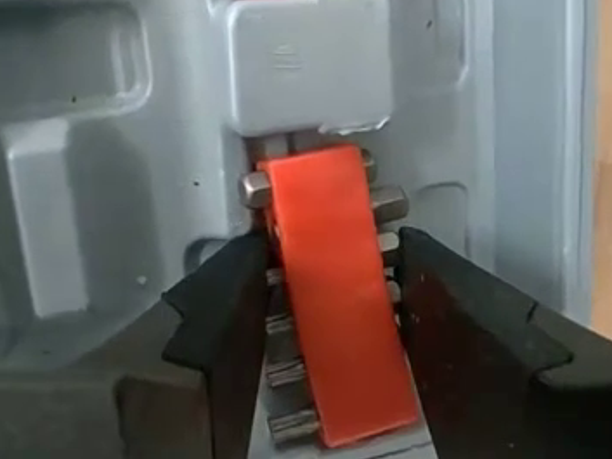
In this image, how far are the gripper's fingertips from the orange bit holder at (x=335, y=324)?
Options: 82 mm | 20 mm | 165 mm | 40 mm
20 mm
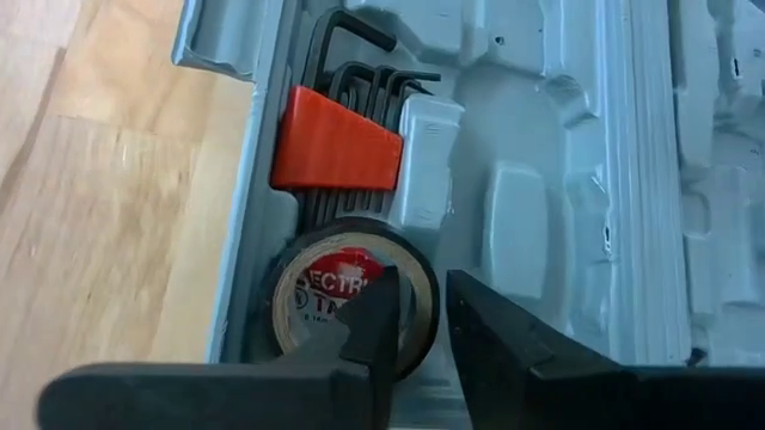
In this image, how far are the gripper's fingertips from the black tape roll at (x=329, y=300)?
27 mm
